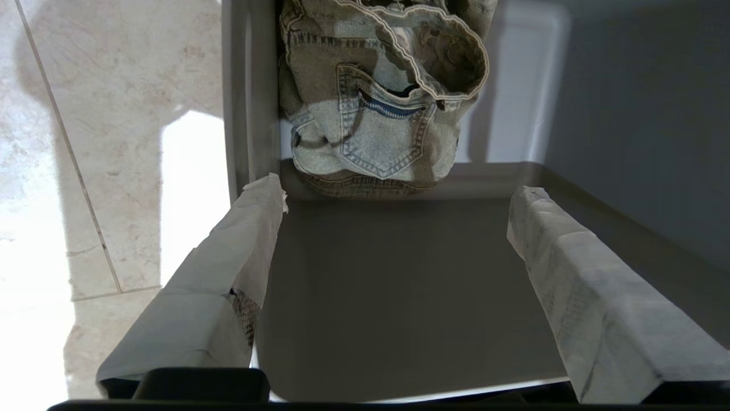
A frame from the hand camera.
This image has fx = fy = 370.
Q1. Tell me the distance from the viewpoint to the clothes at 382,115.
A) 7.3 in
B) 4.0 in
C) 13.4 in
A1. C) 13.4 in

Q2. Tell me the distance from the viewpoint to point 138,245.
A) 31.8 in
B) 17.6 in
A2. B) 17.6 in

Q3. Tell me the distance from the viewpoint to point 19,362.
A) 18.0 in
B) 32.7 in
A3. A) 18.0 in

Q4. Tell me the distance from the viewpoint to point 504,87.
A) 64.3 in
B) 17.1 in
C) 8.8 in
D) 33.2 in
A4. B) 17.1 in

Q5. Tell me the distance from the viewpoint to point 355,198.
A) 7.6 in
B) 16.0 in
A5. B) 16.0 in

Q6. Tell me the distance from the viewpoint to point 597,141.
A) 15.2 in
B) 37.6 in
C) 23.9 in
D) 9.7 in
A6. A) 15.2 in

